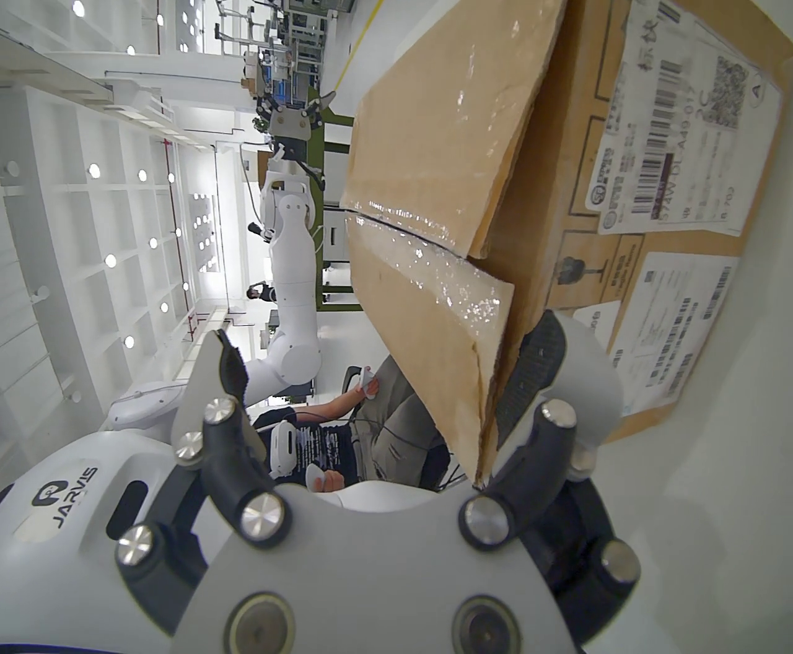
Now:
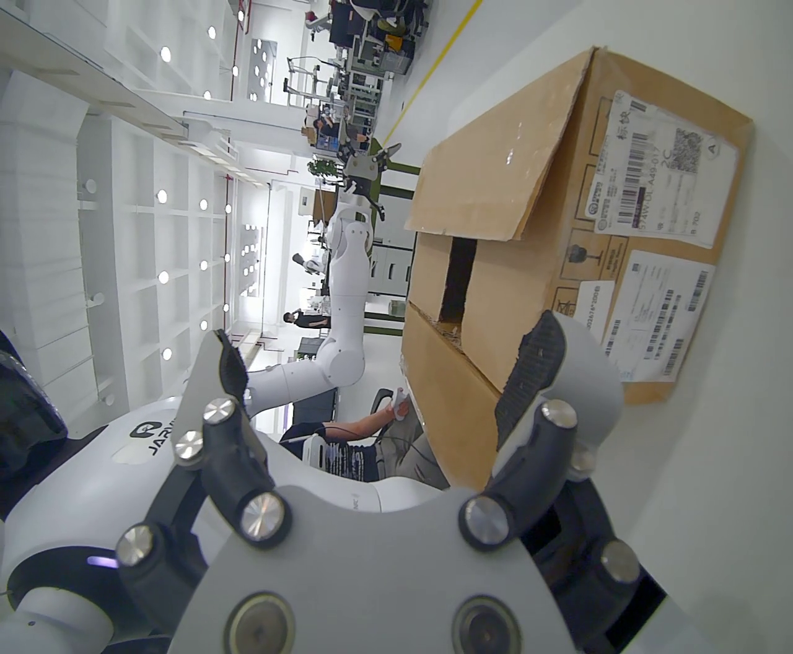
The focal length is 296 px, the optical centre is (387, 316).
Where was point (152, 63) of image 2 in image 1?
[64, 20]
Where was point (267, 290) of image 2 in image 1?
[227, 263]
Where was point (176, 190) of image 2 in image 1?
[109, 162]
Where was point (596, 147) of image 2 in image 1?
[607, 84]
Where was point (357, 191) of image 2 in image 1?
[286, 155]
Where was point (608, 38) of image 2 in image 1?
out of view
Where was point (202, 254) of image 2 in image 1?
[150, 231]
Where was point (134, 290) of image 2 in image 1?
[81, 278]
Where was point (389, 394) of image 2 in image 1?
[358, 371]
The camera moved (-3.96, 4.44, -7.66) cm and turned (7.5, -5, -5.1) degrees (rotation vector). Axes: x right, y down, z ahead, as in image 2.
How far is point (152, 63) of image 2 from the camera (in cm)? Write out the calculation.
Match in image 1: (64, 20)
Lens distortion: too large to triangulate
Depth by eye ~ 413.7 cm
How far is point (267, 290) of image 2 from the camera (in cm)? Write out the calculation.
Match in image 1: (227, 263)
Lens distortion: small
With the camera's turn undone = (227, 263) rotated by (-7.5, 5, 5.1) degrees = (265, 292)
Disparity in x = 265 - 267 = -2 px, too small to triangulate
Depth by eye ~ 719.7 cm
